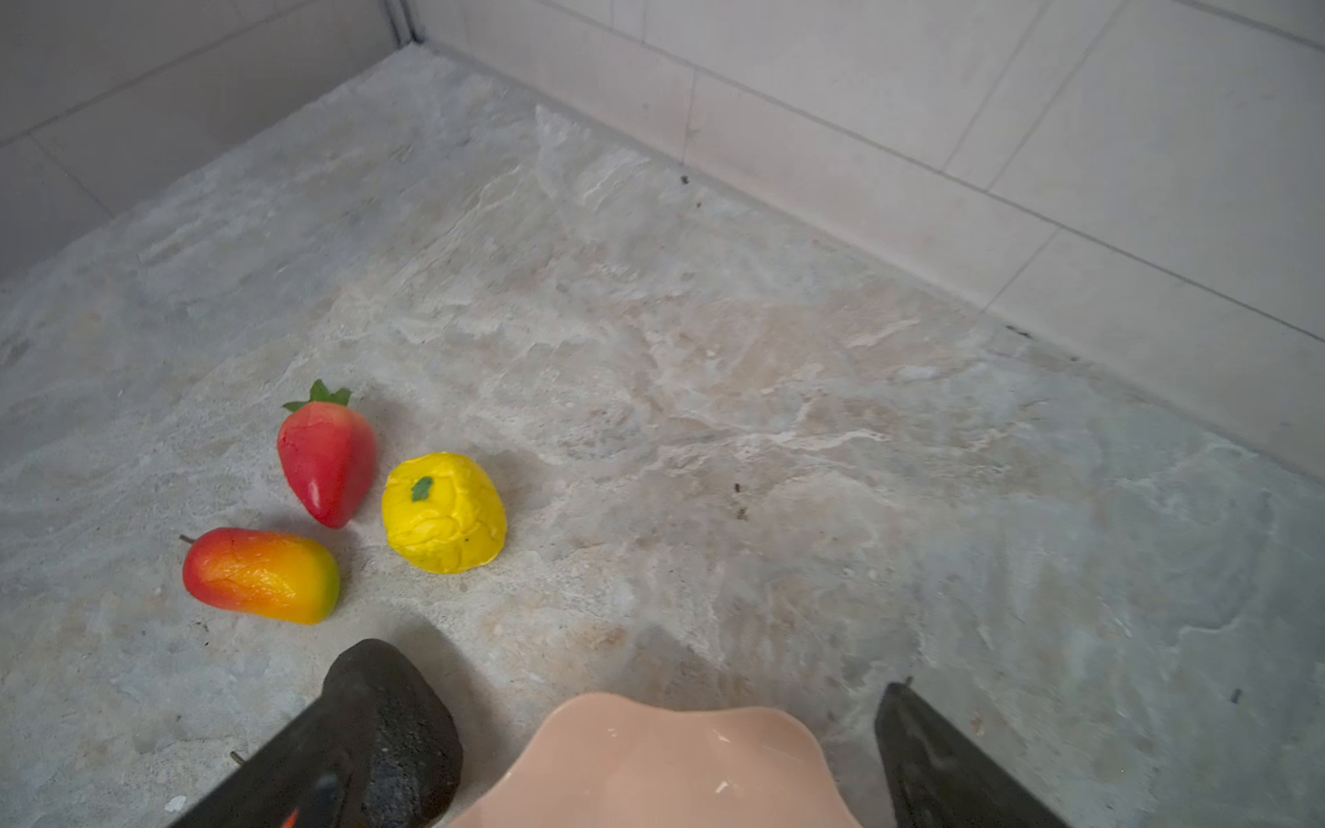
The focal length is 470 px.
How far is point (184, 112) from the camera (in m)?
0.471
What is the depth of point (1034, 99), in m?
0.304
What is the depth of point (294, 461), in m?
0.276
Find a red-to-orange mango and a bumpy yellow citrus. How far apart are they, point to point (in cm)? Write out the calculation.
Red-to-orange mango: at (259, 573), depth ≈ 25.4 cm
Bumpy yellow citrus: at (444, 515), depth ≈ 24.8 cm
Gap in the image plane ≈ 10.8 cm
Depth gap = 25.4 − 24.8 = 0.6 cm
Distance = √(gap in the image plane² + depth gap²) = √(10.8² + 0.6²) = 10.8 cm
